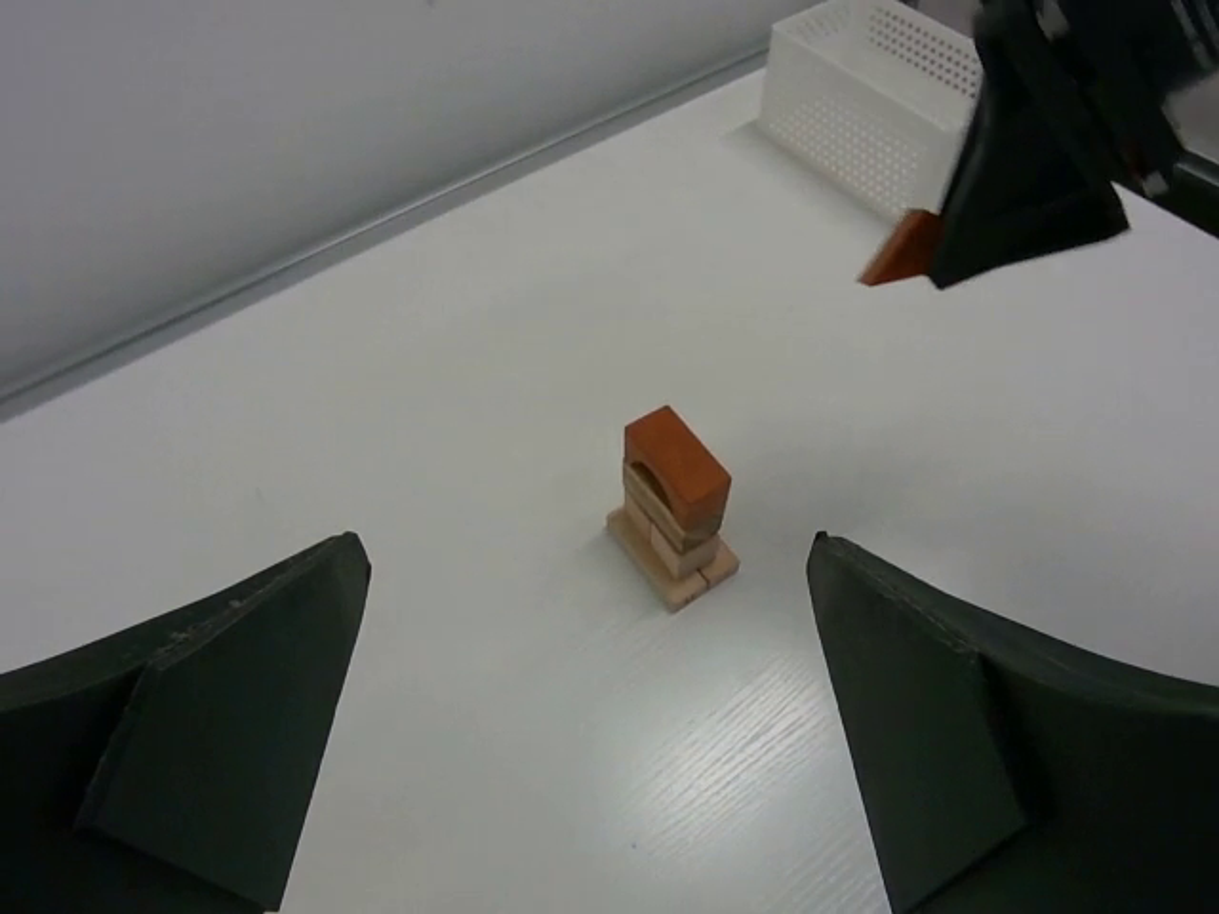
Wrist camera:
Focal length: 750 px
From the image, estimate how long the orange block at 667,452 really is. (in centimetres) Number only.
7.1
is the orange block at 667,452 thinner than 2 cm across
No.
